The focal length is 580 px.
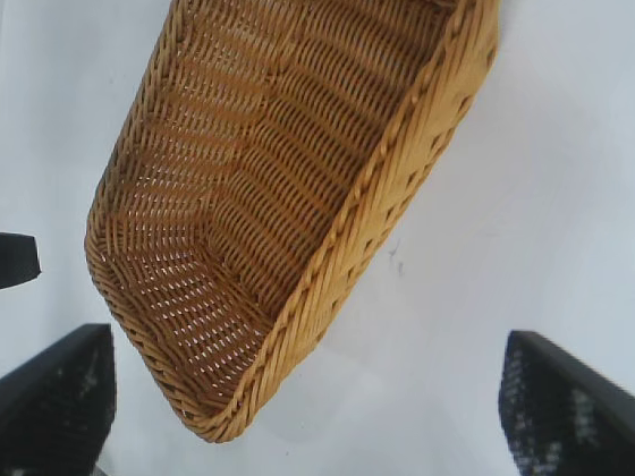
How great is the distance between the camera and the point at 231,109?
0.382m

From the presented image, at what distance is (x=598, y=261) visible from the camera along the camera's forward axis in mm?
267

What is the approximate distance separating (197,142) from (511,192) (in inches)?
8.02

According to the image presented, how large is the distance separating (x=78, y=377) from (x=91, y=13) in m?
0.523

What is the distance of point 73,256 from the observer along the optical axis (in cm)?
57.0

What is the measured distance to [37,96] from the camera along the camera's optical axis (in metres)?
0.603

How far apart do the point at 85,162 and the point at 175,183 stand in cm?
20.5

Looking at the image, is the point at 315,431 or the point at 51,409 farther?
the point at 315,431

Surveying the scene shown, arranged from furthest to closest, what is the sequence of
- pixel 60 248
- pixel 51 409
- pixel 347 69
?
pixel 60 248 > pixel 347 69 > pixel 51 409

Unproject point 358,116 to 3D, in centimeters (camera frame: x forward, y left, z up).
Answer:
(34.3, -2.5, 7.4)

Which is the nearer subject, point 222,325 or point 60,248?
point 222,325

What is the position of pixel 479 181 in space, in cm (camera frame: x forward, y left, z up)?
(30.1, -8.4, 2.9)

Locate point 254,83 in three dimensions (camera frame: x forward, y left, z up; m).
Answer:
(0.382, 0.043, 0.105)

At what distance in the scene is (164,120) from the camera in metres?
0.359

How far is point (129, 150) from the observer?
35.7 cm

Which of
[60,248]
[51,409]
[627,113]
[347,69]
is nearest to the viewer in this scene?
[51,409]

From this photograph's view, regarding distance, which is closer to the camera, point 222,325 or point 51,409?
point 51,409

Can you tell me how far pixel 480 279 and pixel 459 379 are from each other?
5.5 centimetres

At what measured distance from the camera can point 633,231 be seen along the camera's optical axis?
0.847ft

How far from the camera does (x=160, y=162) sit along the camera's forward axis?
374 millimetres

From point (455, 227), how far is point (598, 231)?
7.0 cm

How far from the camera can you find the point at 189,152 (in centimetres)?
38.0

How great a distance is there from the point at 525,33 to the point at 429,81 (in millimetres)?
94
